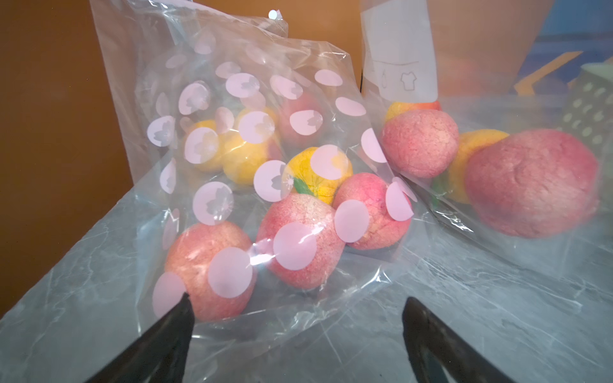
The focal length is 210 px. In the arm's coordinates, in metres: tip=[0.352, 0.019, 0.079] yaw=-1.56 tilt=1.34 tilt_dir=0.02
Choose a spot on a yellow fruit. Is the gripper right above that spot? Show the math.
Yellow fruit: at (475, 140)
Going straight down, the gripper lands at: (306, 356)
Offset right in the picture ≈ 0.155 m
Offset up in the picture ≈ 0.128 m
Picture right, in the arm's axes = (cos(yaw), sin(yaw)) = (cos(-1.56), sin(-1.56)) = (0.011, -1.000)
Picture up, in the arm's axes = (-sin(yaw), cos(yaw)) = (1.000, 0.011)
Move = offset right × picture right + offset up × picture up = 0.155 × (0.011, -1.000) + 0.128 × (1.000, 0.011) = (0.130, -0.154) m
New position = tip + move = (0.352, 0.019) + (0.130, -0.154) = (0.482, -0.135) m
Distance to move = √(0.130² + (-0.154)²) = 0.202 m
Lined up (within 0.02 m)? 0.202 ≥ 0.02, so no
